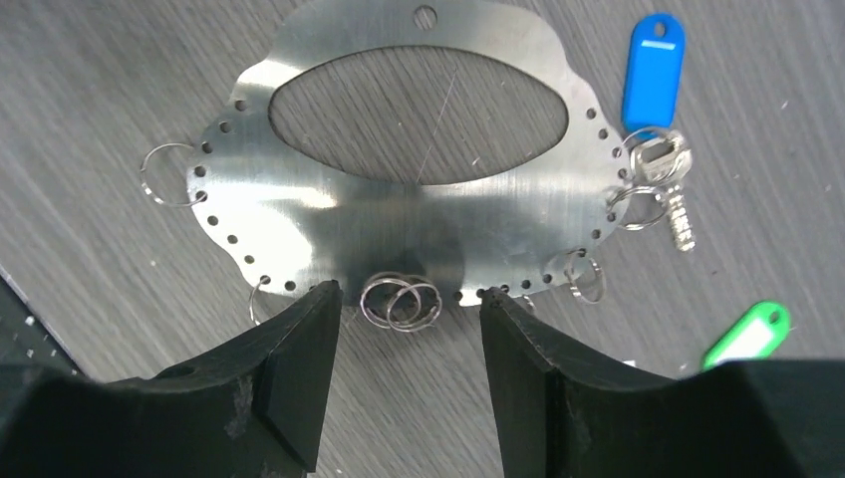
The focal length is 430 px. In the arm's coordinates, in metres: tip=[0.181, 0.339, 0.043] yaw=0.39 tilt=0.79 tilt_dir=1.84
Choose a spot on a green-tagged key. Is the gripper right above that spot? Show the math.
Green-tagged key: at (752, 339)
Spot straight below the gripper: (402, 283)
Gap right in the image ≈ 0.163 m
Gap up in the image ≈ -0.030 m
Image right, in the arm's axes = (cos(yaw), sin(yaw)) = (cos(0.39), sin(0.39)) = (0.925, 0.380)
Image up, in the arm's axes = (-sin(yaw), cos(yaw)) = (-0.380, 0.925)
Move = gap right · image right + gap up · image up = 0.163 · (0.925, 0.380) + (-0.030) · (-0.380, 0.925) = (0.162, 0.034) m
Goal = tip + move = (0.181, 0.339) + (0.162, 0.034) = (0.343, 0.373) m
Distance to move = √(0.162² + 0.034²) = 0.166 m
Lined up (within 0.02 m)? 0.166 ≥ 0.02, so no
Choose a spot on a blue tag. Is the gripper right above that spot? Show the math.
Blue tag: at (659, 39)
Spot straight below the gripper: (402, 283)
Gap right in the image ≈ 0.103 m
Gap up in the image ≈ 0.097 m
Image right, in the arm's axes = (cos(yaw), sin(yaw)) = (cos(0.39), sin(0.39)) = (0.925, 0.380)
Image up, in the arm's axes = (-sin(yaw), cos(yaw)) = (-0.380, 0.925)
Move = gap right · image right + gap up · image up = 0.103 · (0.925, 0.380) + 0.097 · (-0.380, 0.925) = (0.058, 0.129) m
Goal = tip + move = (0.181, 0.339) + (0.058, 0.129) = (0.239, 0.468) m
Distance to move = √(0.058² + 0.129²) = 0.141 m
Lined up (within 0.02 m)? 0.141 ≥ 0.02, so no
